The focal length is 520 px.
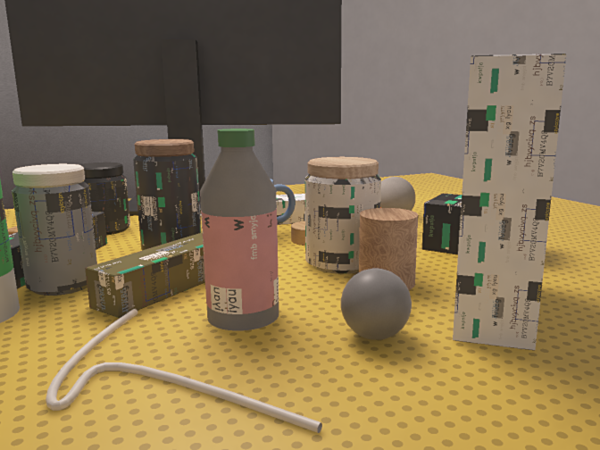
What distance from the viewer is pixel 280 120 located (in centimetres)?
92.3

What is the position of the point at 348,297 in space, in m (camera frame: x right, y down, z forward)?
(0.038, 0.056, 0.403)

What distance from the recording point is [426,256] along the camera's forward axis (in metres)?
0.631

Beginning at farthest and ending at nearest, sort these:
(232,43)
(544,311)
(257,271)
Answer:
1. (232,43)
2. (544,311)
3. (257,271)

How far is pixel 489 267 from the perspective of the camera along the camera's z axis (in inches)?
15.38

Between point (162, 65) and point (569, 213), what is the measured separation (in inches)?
28.12

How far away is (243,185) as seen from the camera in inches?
16.37

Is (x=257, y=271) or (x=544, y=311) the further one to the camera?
(x=544, y=311)

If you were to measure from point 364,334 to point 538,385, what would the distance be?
0.127 meters

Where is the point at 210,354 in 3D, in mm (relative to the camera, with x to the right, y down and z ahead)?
(-68, 98, 401)

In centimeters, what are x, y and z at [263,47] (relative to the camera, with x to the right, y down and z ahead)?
(-6.1, -30.2, 89.2)

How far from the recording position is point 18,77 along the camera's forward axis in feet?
2.893

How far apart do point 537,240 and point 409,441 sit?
0.583 feet

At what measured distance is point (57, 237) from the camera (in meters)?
0.509

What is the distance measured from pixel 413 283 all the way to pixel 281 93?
1.646 feet

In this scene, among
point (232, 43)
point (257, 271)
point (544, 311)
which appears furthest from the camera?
point (232, 43)

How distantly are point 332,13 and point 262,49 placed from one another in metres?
0.133

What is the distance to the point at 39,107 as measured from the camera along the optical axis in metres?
0.895

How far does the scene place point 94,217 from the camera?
67.1cm

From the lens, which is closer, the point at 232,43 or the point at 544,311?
the point at 544,311

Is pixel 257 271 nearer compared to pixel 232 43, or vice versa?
pixel 257 271

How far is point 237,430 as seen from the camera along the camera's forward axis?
309 millimetres

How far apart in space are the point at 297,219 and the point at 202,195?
379 millimetres
